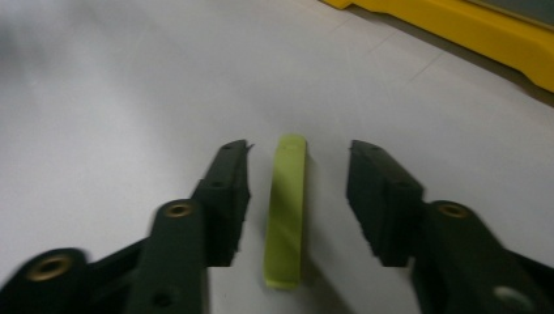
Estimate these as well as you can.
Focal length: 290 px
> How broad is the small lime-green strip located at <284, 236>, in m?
0.013
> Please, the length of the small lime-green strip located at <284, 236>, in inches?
2.6
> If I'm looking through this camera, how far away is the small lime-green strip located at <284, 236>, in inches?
4.2
